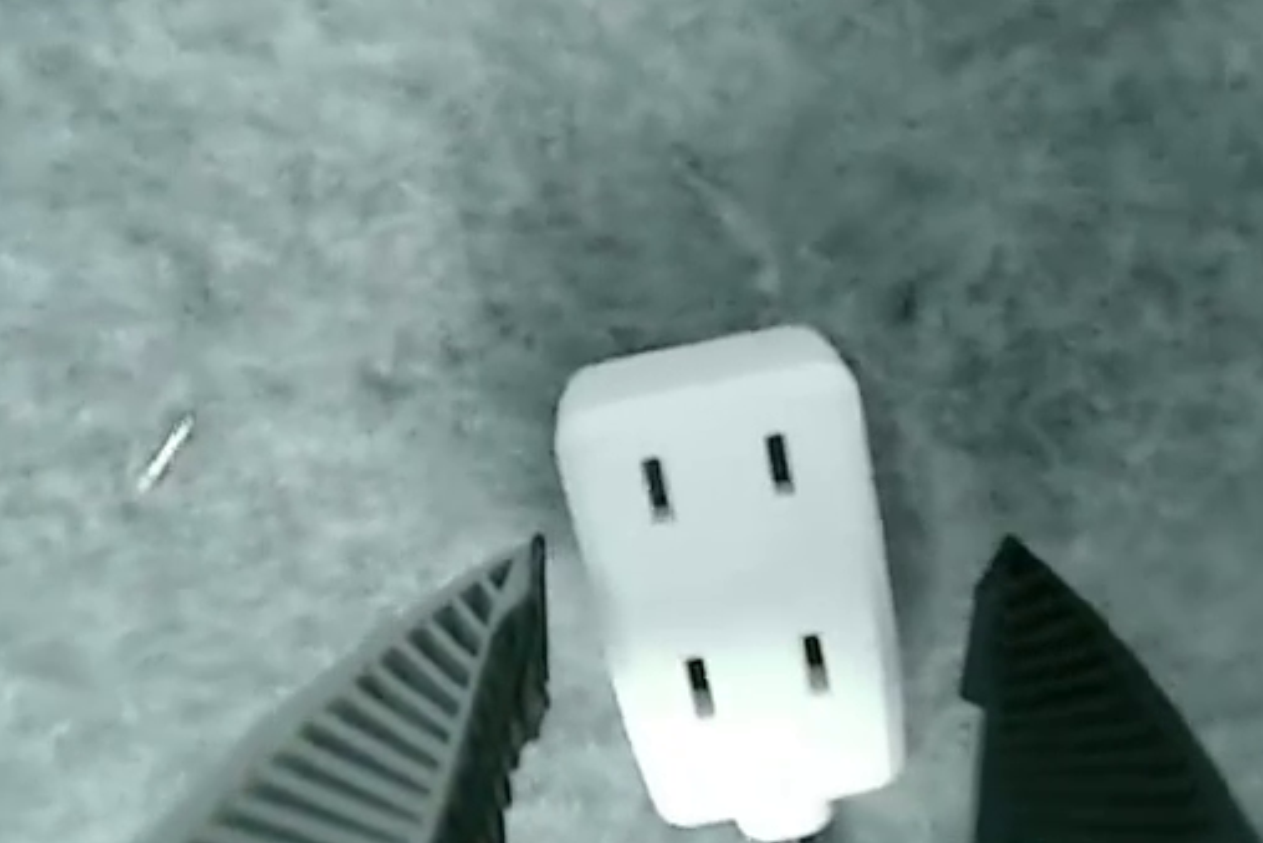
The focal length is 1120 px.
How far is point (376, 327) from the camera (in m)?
0.126
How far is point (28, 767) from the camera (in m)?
0.141
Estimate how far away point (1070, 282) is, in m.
0.125
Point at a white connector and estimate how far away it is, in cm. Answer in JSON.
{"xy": [712, 461], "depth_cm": 11.0}
